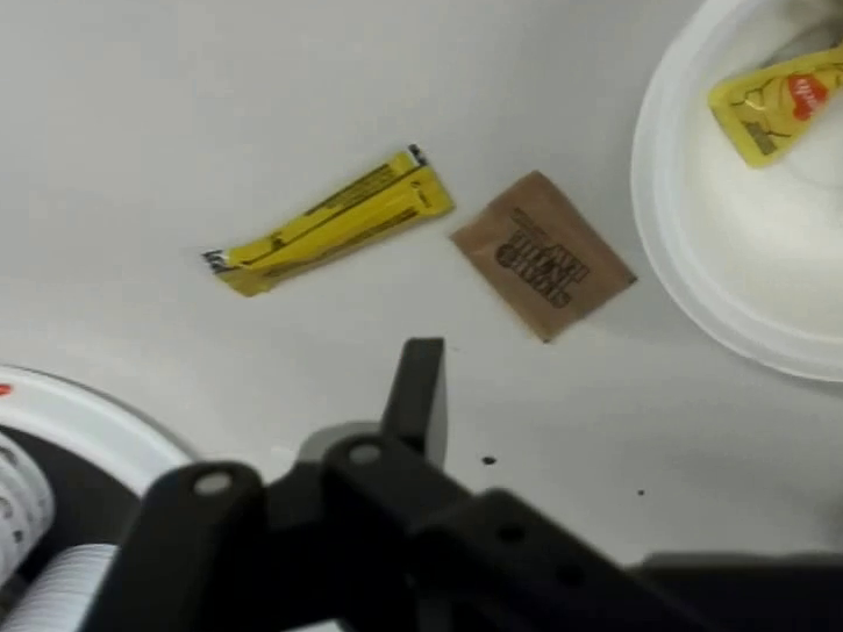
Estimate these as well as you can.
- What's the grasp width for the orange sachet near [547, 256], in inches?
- Approximately 2.5 in.
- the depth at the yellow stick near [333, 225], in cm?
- The yellow stick near [333, 225] sits about 34.6 cm away.
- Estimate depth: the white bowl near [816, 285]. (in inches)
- Around 12.4 in.
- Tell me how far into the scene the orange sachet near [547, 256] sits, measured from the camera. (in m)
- 0.342 m or so.
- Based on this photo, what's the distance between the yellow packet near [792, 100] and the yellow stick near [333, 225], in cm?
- approx 18.2 cm
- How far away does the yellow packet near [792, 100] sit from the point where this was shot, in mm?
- Somewhere near 290 mm.
